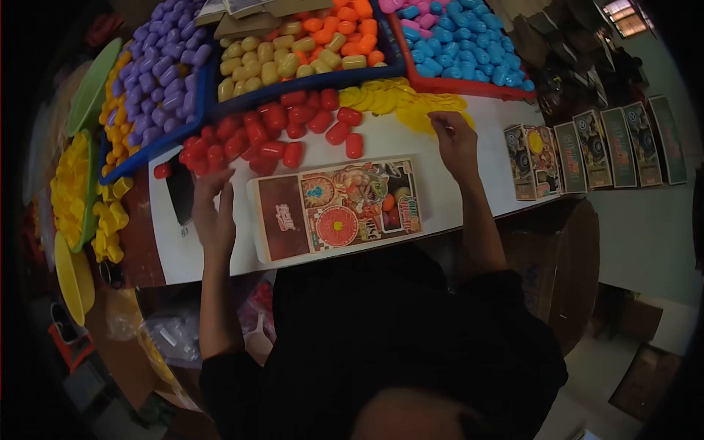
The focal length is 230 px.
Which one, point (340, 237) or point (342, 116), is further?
point (342, 116)

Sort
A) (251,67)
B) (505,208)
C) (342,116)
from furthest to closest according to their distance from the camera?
(505,208), (342,116), (251,67)

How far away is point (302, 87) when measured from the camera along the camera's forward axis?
0.338 meters

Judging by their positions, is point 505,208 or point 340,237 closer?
point 340,237

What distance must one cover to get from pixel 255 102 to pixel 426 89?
0.326 m

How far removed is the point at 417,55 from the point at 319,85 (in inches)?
7.76

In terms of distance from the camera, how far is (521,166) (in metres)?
0.431

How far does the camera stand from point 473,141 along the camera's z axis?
0.308 metres

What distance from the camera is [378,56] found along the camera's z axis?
1.186ft

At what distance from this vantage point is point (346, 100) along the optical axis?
1.250ft

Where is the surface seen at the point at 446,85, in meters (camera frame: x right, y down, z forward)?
(0.160, -0.271, 0.377)

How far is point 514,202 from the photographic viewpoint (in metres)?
0.466

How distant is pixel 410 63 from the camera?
34.1 centimetres

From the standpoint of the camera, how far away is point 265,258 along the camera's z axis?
301mm

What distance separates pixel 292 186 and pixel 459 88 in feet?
1.273

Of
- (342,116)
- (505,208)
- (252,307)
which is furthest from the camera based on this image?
(252,307)

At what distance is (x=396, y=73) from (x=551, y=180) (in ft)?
1.447

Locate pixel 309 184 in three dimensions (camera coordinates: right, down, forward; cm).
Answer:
(-8.7, -5.2, 33.0)

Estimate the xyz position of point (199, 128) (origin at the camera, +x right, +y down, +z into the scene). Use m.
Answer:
(-0.304, -0.164, 0.301)

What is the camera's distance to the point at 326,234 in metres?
0.337

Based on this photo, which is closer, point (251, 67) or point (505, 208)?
point (251, 67)

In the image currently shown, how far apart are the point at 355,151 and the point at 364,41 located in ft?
0.775

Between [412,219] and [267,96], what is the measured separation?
1.090 feet
